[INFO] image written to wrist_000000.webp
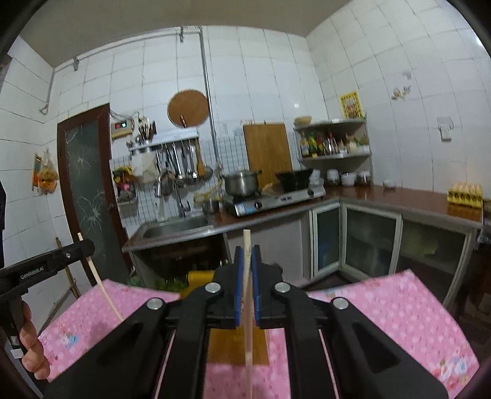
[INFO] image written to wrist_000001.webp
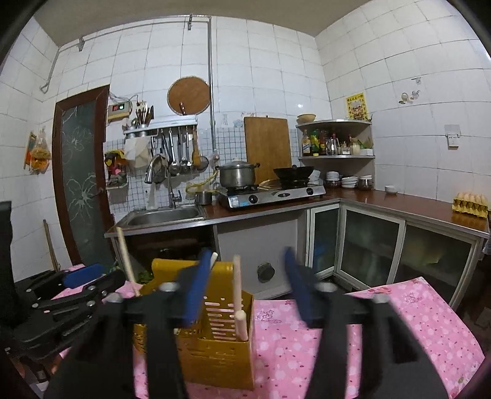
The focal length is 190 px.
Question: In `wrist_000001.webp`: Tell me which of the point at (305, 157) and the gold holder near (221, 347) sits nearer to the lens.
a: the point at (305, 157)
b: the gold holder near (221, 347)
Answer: b: the gold holder near (221, 347)

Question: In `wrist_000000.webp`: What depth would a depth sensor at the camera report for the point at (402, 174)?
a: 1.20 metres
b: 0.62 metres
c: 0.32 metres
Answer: a: 1.20 metres

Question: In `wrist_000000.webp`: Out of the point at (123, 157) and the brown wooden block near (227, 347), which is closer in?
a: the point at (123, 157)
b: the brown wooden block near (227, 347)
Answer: b: the brown wooden block near (227, 347)

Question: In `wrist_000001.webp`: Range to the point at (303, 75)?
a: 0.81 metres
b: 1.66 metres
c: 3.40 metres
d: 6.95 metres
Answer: b: 1.66 metres

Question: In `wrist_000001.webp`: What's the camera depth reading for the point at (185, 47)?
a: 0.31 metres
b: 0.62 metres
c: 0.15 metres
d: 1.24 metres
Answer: d: 1.24 metres

